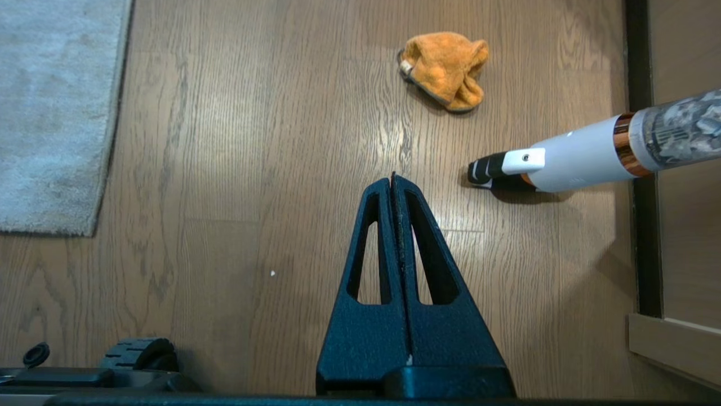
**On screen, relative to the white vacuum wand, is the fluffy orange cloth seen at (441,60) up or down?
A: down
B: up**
B

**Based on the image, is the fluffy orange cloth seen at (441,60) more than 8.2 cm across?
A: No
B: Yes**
B

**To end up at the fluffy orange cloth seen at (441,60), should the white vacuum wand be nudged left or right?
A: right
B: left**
B

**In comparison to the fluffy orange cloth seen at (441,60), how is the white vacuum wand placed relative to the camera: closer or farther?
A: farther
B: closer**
B

